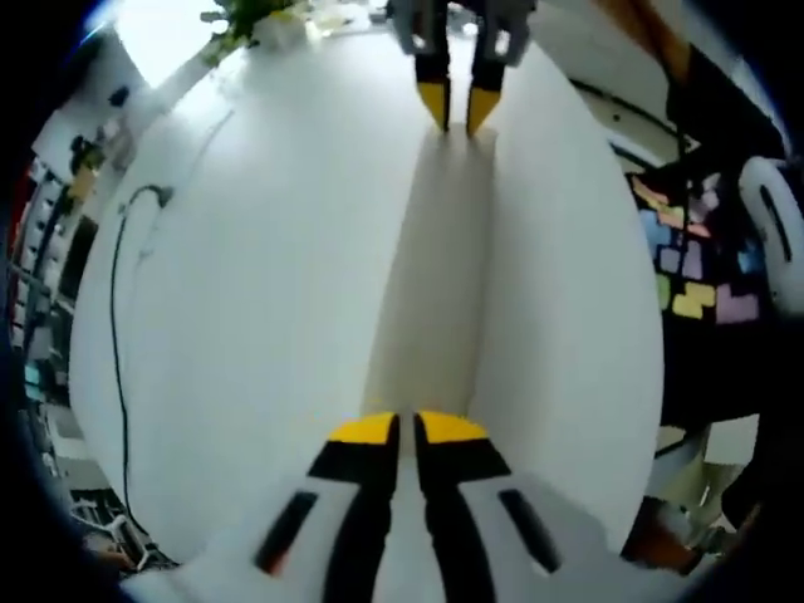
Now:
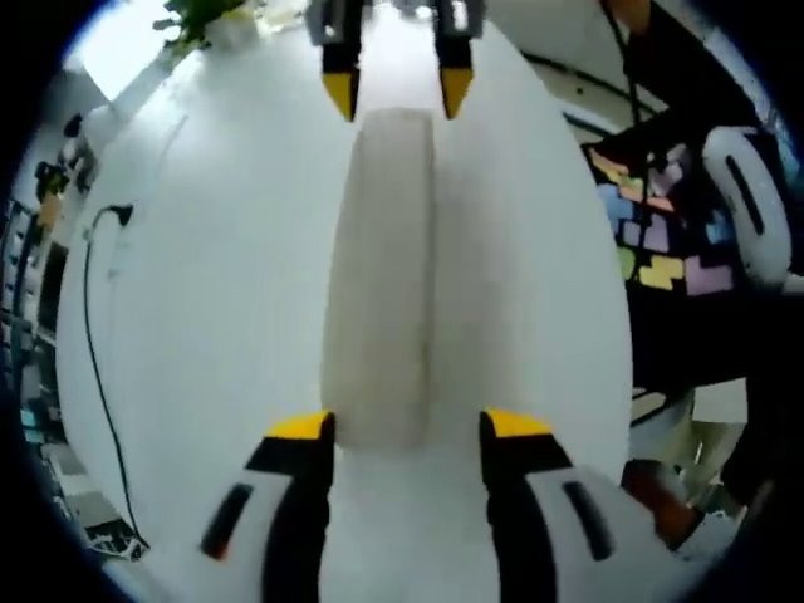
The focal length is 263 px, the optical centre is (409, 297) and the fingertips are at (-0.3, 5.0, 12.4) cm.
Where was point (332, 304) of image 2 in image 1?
[390, 305]
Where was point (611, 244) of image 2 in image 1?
[649, 269]
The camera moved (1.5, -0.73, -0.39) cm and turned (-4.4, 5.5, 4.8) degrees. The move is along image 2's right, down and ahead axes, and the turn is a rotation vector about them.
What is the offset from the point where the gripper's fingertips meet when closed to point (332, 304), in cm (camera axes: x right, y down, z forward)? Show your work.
Match in image 1: (390, 305)
Lens distortion: too large to triangulate
Depth ≈ 14.4 cm
Right of the camera = (x − centre x) × depth ÷ focal length = (332 − 409) × 14.4 ÷ 263 = -4.2 cm
Down from the camera = (y − centre y) × depth ÷ focal length = (304 − 297) × 14.4 ÷ 263 = 0.4 cm
From the fingertips = (right, down, depth) − fingertips = (-4.2, 0.4, 14.4) − (-0.3, 5.0, 12.4) = (-3.9, -4.6, 2.0) cm
Between the fingers? no
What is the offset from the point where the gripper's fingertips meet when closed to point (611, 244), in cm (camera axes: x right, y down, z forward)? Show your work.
Match in image 1: (649, 269)
Lens distortion: too large to triangulate
Depth ≈ 17.1 cm
Right of the camera ≈ 17.2 cm
Down from the camera ≈ -4.5 cm
From the fingertips = (right, down, depth) − fingertips = (17.2, -4.5, 17.1) − (-0.3, 5.0, 12.4) = (17.5, -9.5, 4.7) cm
Between the fingers? no
